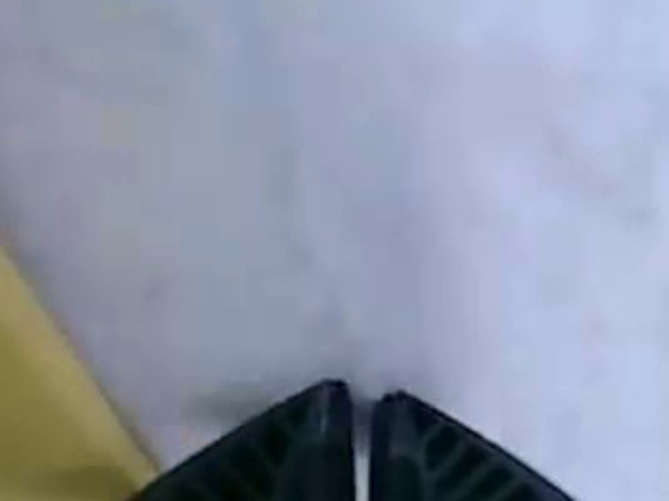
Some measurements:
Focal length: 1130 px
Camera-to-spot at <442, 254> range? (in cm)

12.6 cm

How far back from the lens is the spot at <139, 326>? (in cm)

13.5 cm

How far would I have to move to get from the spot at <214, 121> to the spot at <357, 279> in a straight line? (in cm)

2.4 cm

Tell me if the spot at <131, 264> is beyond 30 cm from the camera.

no

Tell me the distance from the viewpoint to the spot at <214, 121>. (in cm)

12.2 cm

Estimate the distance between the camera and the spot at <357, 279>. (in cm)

12.8 cm

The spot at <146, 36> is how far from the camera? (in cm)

11.9 cm

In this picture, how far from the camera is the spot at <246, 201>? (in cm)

12.6 cm

